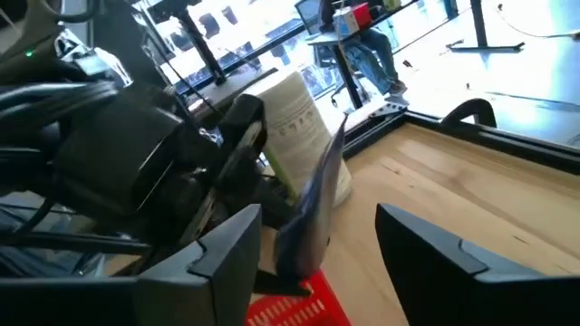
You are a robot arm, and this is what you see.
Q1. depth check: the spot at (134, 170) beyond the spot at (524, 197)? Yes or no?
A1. No

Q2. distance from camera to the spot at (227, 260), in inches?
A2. 2.6 inches

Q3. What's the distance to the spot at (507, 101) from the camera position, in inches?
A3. 75.9 inches

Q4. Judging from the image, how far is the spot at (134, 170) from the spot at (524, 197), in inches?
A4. 15.3 inches

